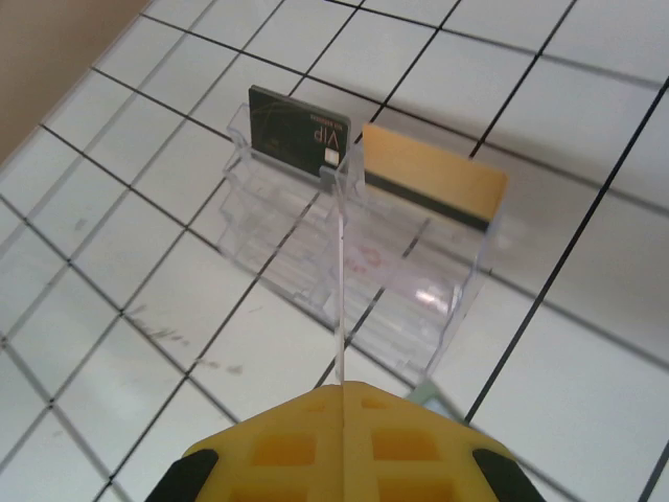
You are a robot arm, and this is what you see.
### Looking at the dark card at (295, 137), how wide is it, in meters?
0.045 m

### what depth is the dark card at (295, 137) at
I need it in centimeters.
28.0 cm

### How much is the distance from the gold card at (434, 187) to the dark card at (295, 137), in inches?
4.0 in

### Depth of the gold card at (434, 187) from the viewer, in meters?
0.238 m

